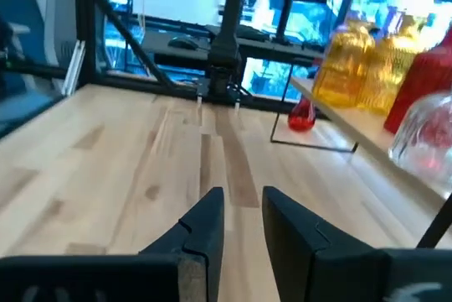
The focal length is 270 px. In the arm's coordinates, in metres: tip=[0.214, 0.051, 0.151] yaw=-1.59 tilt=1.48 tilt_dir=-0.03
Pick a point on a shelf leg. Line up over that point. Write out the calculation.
Shelf leg: pixel (448, 215)
Going straight down, the gripper lands: below the image
Error right in the image ≈ 0.152 m
Error up in the image ≈ 0.056 m
Image right, in the arm's axes = (cos(yaw), sin(yaw)) = (cos(-1.59), sin(-1.59)) = (-0.019, -1.000)
Image up, in the arm's axes = (-sin(yaw), cos(yaw)) = (1.000, -0.019)
Move = error right × image right + error up × image up = 0.152 × (-0.019, -1.000) + 0.056 × (1.000, -0.019) = (0.053, -0.153) m
Target = tip + move = (0.214, 0.051) + (0.053, -0.153) = (0.267, -0.102) m
Length of the move = √(0.053² + (-0.153)²) = 0.162 m
Lined up before the move (within 0.02 m)? 0.162 ≥ 0.02, so no
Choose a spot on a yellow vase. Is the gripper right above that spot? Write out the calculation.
Yellow vase: pixel (398, 49)
Going straight down, the gripper lands: below the image
Error right in the image ≈ 0.216 m
Error up in the image ≈ 0.285 m
Image right, in the arm's axes = (cos(yaw), sin(yaw)) = (cos(-1.59), sin(-1.59)) = (-0.019, -1.000)
Image up, in the arm's axes = (-sin(yaw), cos(yaw)) = (1.000, -0.019)
Move = error right × image right + error up × image up = 0.216 × (-0.019, -1.000) + 0.285 × (1.000, -0.019) = (0.281, -0.221) m
Target = tip + move = (0.214, 0.051) + (0.281, -0.221) = (0.495, -0.170) m
Length of the move = √(0.281² + (-0.221)²) = 0.357 m
Lined up (within 0.02 m)? 0.357 ≥ 0.02, so no
